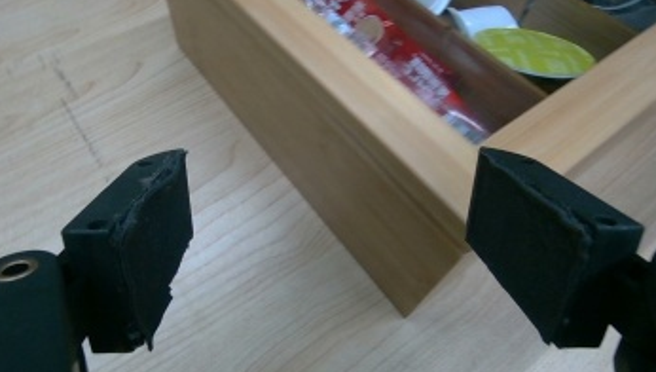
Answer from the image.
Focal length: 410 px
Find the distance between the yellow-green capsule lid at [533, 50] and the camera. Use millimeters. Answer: 192 mm
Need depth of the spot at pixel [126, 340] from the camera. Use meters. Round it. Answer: 0.07 m
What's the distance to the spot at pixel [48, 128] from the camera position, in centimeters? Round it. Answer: 23 cm
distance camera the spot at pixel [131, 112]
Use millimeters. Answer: 244 mm
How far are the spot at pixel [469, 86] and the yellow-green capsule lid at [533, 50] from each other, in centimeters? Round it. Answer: 3 cm
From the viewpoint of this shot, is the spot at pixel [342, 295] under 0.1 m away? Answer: No
